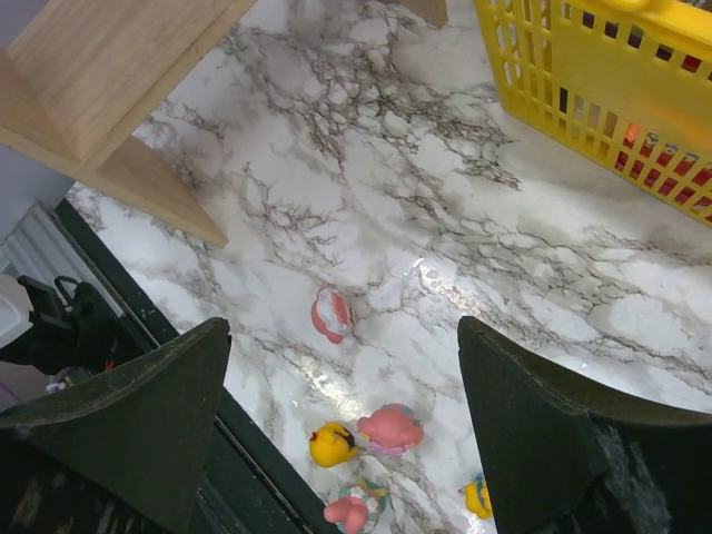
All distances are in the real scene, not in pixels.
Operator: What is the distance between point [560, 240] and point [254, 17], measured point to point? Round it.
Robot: Looks like 21 in.
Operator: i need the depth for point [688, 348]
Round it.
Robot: Point [688, 348] sits about 15 in away.
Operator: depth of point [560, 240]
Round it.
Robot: I'd say 17 in.
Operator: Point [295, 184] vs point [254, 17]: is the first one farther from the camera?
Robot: no
